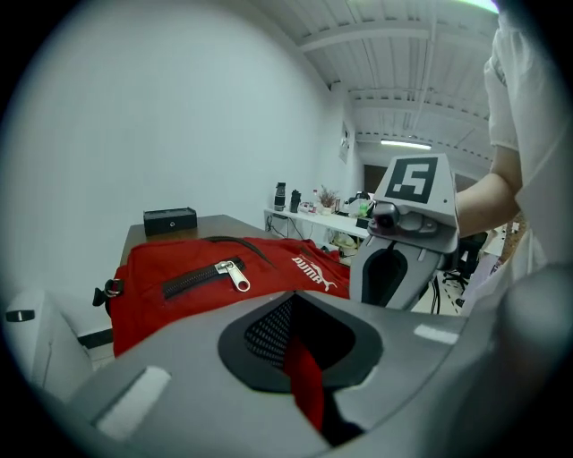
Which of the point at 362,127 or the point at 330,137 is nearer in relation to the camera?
the point at 330,137

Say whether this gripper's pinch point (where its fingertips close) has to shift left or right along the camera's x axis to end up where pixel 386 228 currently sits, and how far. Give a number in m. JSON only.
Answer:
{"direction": "right", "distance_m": 0.104}

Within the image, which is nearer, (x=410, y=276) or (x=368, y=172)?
(x=410, y=276)

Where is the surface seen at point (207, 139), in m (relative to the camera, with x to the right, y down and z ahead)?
(-0.475, -0.512, 0.635)

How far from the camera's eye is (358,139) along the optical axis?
9.825 ft

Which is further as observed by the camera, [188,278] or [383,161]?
[383,161]

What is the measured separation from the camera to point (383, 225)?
0.136 metres

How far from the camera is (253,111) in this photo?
0.789 meters

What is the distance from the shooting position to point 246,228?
0.687m

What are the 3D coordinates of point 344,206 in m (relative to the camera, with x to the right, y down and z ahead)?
(0.792, -0.307, 1.837)

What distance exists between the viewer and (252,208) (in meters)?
1.065

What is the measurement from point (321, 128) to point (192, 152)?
1.659m

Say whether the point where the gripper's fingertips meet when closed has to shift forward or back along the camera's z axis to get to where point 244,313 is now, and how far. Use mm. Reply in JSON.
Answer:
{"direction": "back", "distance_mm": 39}

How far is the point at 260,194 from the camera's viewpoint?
109.9 centimetres

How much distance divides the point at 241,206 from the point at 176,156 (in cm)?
53.4

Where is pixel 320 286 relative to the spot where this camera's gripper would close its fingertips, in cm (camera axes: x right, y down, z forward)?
(3.9, 3.6, 8.1)

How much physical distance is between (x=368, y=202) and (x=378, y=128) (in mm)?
2330

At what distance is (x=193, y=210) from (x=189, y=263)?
0.597m

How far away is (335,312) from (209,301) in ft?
0.361

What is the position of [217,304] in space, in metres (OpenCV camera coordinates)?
(-0.068, 0.073, 0.109)

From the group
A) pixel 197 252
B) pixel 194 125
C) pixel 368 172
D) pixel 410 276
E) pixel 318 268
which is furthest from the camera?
pixel 368 172

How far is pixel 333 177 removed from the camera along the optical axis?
68.69 inches

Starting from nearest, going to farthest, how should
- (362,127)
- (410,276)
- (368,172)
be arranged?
(410,276)
(362,127)
(368,172)

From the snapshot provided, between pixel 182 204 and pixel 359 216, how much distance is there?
2.014 metres

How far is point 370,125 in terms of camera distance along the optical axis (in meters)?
2.437

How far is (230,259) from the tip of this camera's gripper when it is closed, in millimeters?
88

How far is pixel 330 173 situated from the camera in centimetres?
174.3
